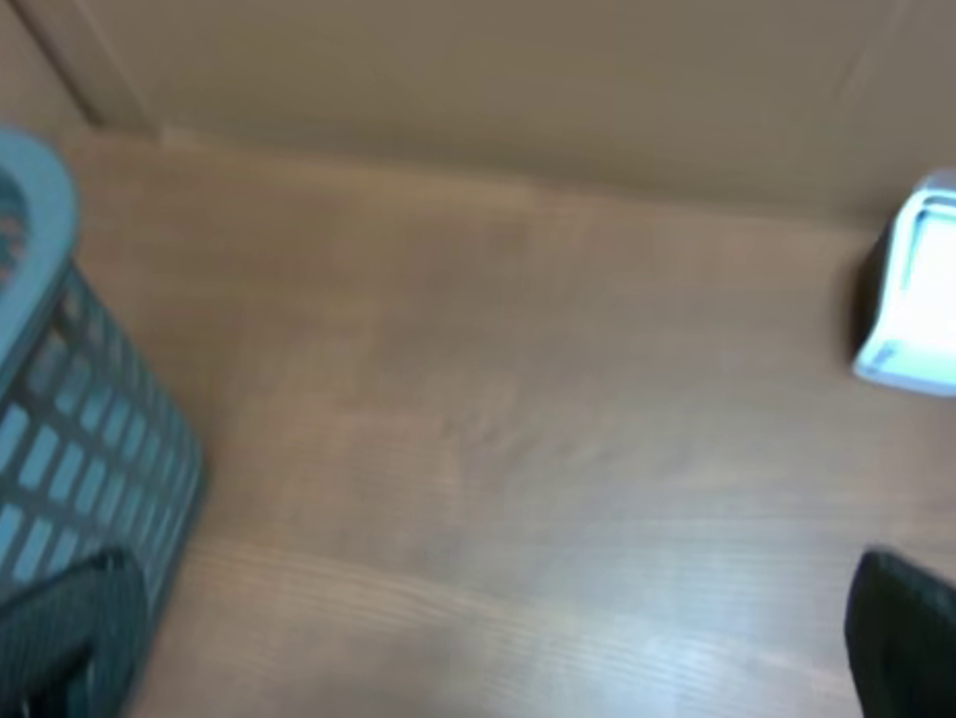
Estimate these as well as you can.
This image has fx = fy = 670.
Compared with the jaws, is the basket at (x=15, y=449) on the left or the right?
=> left
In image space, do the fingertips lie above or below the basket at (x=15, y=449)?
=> below
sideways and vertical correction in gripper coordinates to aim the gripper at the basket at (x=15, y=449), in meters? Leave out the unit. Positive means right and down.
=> [-0.199, 0.089]
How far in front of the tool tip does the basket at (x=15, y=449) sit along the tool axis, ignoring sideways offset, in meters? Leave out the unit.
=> 0.162
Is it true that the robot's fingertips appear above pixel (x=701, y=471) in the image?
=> no
